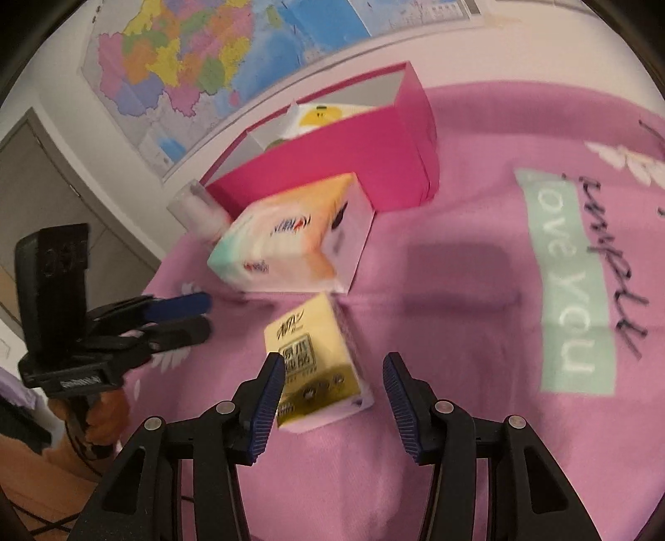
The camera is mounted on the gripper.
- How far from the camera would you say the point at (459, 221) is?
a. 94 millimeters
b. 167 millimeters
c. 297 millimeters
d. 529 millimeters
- b.
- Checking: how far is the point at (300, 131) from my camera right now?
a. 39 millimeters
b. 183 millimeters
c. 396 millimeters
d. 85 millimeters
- b.
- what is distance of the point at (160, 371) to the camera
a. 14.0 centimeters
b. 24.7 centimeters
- b.
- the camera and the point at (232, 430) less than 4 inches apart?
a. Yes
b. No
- a.
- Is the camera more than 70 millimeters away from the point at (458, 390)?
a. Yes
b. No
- a.
